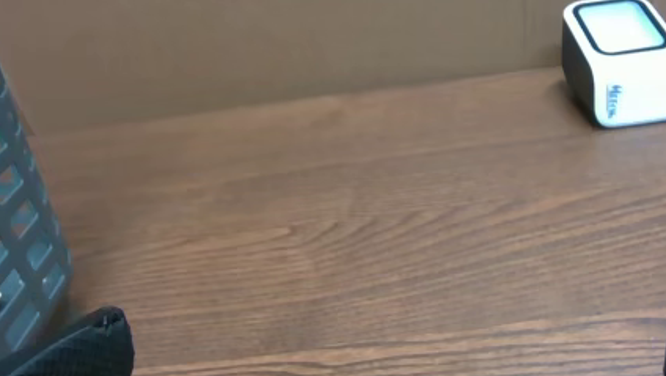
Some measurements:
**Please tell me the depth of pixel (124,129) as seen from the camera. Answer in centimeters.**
Depth: 64.3 centimeters.

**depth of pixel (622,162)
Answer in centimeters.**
About 40.0 centimeters.

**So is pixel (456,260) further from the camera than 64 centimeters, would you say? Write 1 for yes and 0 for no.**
0

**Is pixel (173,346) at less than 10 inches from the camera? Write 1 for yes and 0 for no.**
0

